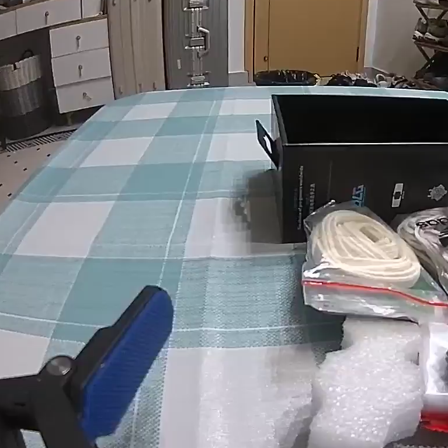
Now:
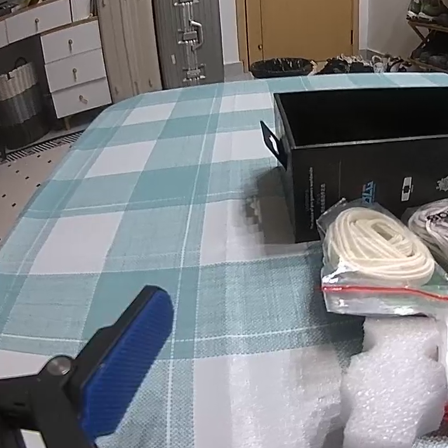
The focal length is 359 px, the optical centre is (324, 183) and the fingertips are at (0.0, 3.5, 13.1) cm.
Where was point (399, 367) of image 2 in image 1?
[375, 366]
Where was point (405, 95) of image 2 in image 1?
[401, 104]
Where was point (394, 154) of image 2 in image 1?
[386, 159]
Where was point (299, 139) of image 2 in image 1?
[292, 137]
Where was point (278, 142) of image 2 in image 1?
[272, 143]
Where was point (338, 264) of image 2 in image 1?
[321, 260]
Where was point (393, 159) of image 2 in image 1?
[385, 163]
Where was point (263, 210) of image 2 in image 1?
[253, 210]
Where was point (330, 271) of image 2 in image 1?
[312, 266]
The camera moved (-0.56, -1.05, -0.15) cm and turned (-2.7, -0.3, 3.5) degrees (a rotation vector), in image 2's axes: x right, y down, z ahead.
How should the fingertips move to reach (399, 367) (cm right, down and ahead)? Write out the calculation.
In image 1: (375, 366)
Lens distortion: too large to triangulate
Depth by eye ≈ 12.4 cm
Right of the camera ≈ 2.9 cm
Down from the camera ≈ 7.1 cm
From the fingertips = (right, down, depth) − fingertips = (2.9, 7.1, 12.4) − (0.0, 3.5, 13.1) = (2.9, 3.6, -0.7) cm
Would closing now pinch that exact spot? no
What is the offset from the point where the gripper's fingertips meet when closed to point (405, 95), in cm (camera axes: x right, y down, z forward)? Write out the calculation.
In image 1: (401, 104)
Lens distortion: too large to triangulate
Depth by eye ≈ 33.8 cm
Right of the camera ≈ 7.9 cm
Down from the camera ≈ -8.6 cm
From the fingertips = (right, down, depth) − fingertips = (7.9, -8.6, 33.8) − (0.0, 3.5, 13.1) = (7.9, -12.1, 20.7) cm
Would closing now pinch that exact spot? no
